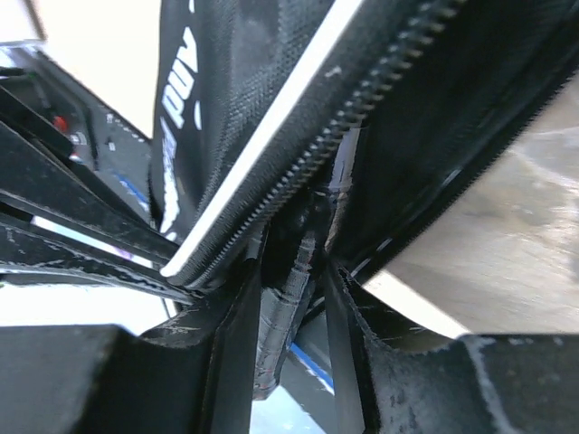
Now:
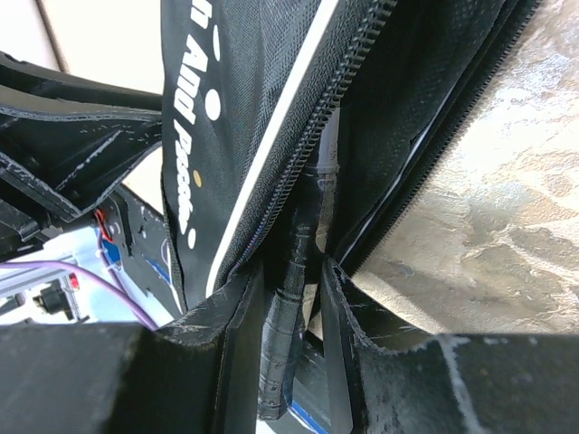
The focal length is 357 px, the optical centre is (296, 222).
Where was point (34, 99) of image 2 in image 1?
out of view
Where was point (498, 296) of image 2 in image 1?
[495, 209]
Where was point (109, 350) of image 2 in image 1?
on the gripper
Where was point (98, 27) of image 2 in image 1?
out of view
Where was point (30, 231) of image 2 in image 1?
out of view
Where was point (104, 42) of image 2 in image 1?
out of view
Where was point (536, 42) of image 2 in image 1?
out of view
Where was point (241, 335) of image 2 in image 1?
on the gripper
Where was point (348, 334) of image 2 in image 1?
on the gripper
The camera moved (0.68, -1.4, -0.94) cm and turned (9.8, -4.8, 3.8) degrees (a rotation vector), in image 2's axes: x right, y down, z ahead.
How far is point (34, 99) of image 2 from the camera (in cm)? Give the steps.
Match in image 1: out of view, so can't triangulate
Depth ≈ 16.5 cm
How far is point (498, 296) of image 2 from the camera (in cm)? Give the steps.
Match in image 1: (495, 209)
Lens distortion: small
Corrected for the turn = (495, 209) rotated by (-9.8, 4.8, -3.8) degrees = (538, 256)
Disparity in x = 538 - 498 = 40 px
Pixels from centre = 538 - 296 = 242 px
Depth = (focal length * move right - pixels from centre * move ahead) / disparity = (357 * 0.68 - 242 * (-0.94)) / 40 = (242.76 - (-227.48)) / 40 = 470.24 / 40 = 11.8 cm
